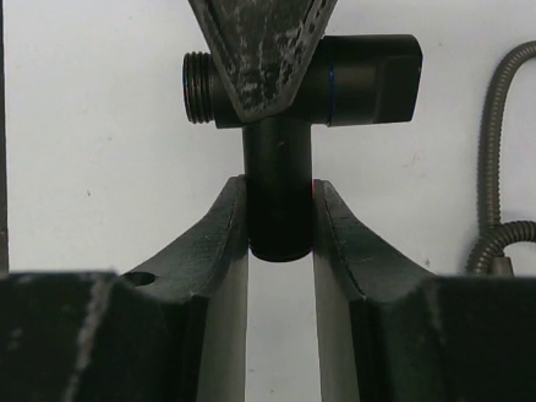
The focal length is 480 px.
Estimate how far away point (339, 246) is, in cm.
9.2
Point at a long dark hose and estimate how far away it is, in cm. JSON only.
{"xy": [497, 235], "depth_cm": 30.4}
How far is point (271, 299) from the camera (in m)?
0.28
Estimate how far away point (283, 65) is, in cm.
12.0
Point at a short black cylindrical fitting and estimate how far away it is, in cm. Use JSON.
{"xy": [277, 144], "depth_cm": 13.5}
